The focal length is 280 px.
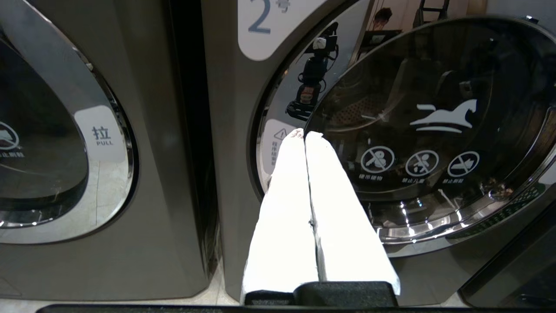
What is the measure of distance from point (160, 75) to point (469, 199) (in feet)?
1.845

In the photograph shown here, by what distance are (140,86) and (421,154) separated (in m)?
0.427

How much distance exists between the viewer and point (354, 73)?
365 millimetres

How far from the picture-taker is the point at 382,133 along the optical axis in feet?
1.421

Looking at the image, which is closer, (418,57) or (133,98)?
(418,57)

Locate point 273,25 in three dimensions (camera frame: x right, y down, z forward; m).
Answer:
(-0.006, -0.150, 0.321)

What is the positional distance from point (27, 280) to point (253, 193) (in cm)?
61.8

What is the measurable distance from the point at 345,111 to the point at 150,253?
1.701ft

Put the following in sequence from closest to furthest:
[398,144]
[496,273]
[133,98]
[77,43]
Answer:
[77,43]
[133,98]
[398,144]
[496,273]

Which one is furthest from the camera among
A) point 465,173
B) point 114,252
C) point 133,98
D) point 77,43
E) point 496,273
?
point 496,273

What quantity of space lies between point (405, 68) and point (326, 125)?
0.412 feet

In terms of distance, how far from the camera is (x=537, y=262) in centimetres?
66.8

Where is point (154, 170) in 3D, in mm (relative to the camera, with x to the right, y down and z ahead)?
(-207, 17, 479)

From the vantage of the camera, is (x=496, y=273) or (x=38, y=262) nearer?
(x=38, y=262)

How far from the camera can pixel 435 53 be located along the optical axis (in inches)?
14.13

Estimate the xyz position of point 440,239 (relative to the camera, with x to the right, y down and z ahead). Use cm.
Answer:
(31.9, 15.8, 56.9)

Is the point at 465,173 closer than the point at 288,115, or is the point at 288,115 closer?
the point at 288,115

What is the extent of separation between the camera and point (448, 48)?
355 millimetres

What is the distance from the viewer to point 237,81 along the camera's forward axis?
36.6cm

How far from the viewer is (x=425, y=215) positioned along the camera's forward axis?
0.543 meters

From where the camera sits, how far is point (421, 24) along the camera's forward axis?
32.6 cm

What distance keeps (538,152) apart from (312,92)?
39.9 centimetres

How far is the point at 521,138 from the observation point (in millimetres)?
456
